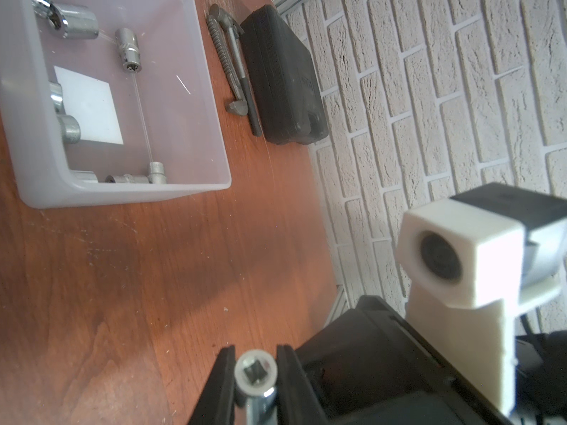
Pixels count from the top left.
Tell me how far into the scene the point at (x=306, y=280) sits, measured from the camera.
47.0 cm
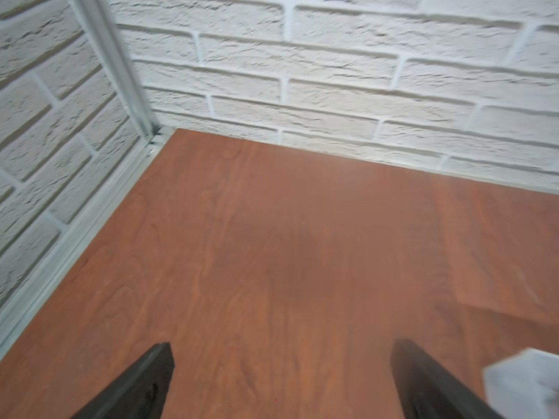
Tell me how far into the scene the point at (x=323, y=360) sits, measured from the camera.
26.5 cm
